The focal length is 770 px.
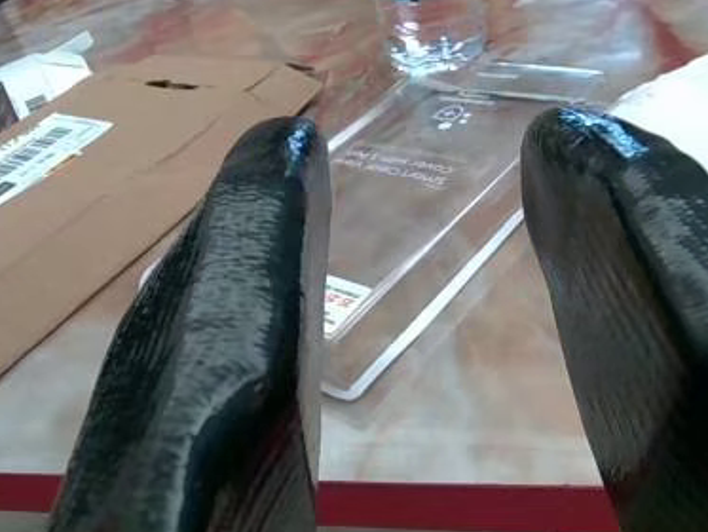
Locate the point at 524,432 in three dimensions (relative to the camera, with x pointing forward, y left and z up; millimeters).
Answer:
(189, -41, -39)

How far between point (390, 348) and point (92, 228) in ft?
0.546

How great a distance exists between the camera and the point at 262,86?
390mm

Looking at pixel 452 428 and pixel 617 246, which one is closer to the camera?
pixel 617 246

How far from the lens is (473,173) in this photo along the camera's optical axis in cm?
28.6

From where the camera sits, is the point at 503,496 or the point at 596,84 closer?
the point at 503,496

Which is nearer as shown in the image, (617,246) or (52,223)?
(617,246)

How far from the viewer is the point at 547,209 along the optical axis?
3.56 inches

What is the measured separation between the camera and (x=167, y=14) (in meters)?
0.636

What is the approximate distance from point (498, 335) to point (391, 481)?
53 mm

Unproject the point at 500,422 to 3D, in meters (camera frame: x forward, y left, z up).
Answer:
(0.193, -0.035, -0.038)

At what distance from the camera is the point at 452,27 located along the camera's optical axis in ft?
1.180

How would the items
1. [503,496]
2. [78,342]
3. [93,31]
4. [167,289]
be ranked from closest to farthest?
1. [167,289]
2. [503,496]
3. [78,342]
4. [93,31]

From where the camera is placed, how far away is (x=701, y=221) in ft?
0.212

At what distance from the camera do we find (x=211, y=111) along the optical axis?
1.254 ft

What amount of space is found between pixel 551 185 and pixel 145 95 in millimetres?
364

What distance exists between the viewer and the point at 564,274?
0.087 meters

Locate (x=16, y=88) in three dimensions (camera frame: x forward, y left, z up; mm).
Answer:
(456, 206, 108)

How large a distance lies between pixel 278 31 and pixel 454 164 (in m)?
0.261

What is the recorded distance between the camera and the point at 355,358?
223 millimetres

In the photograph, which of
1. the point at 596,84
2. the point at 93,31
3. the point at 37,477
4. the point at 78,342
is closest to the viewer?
the point at 37,477

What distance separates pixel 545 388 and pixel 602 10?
0.879 ft

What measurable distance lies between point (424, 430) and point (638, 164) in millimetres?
135
